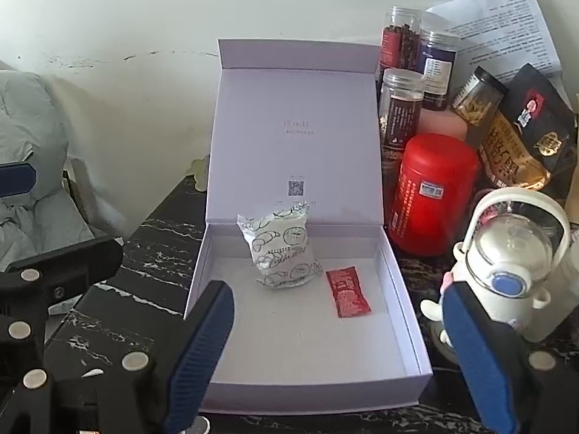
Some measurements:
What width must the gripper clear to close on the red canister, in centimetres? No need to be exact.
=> 9 cm
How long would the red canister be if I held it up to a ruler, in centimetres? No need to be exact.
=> 17 cm
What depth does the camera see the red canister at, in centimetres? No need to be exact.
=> 45 cm
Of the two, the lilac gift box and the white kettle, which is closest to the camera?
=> The white kettle
